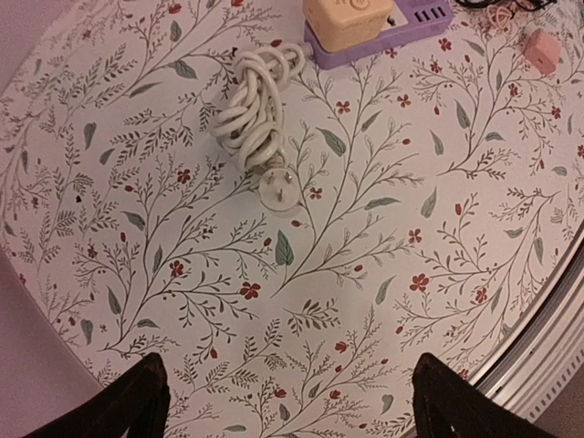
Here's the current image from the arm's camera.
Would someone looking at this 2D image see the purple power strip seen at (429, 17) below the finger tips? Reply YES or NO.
NO.
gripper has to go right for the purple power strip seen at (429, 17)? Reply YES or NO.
YES
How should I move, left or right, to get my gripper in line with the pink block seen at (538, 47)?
The answer is right.
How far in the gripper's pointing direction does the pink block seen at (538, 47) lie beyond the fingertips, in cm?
Approximately 24.3 centimetres.
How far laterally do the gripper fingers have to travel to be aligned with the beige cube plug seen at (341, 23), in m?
Around 0.037 metres to the right.
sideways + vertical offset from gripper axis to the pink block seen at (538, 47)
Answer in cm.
The alignment correction needed for the pink block seen at (538, 47) in gripper coordinates is 28.9 centimetres to the right and 16.0 centimetres up.
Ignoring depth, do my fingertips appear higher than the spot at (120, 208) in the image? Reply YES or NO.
NO.
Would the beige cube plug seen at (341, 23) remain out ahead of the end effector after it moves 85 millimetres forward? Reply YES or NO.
YES
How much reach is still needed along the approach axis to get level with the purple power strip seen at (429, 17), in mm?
The purple power strip seen at (429, 17) is 248 millimetres ahead.
